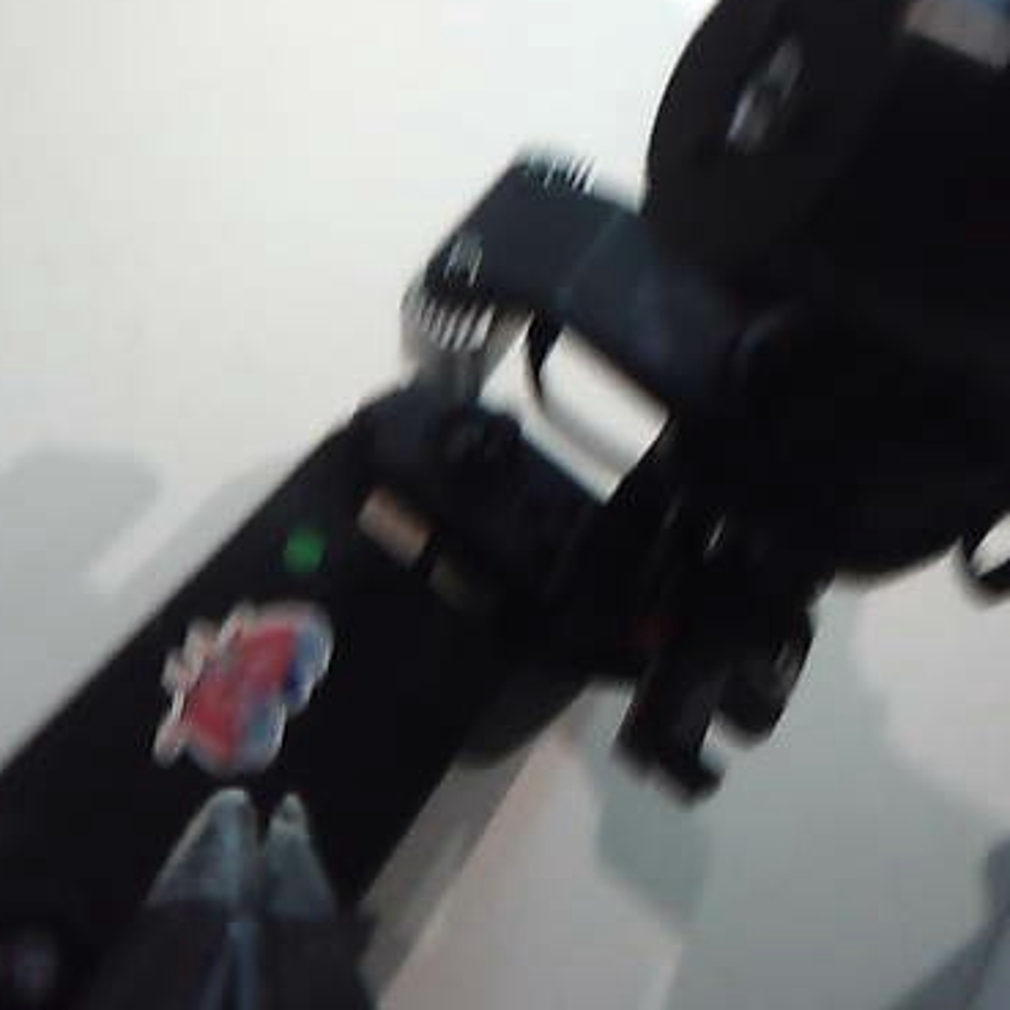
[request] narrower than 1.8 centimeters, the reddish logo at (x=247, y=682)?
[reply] No
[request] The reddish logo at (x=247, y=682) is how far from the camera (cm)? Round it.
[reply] Around 31 centimeters
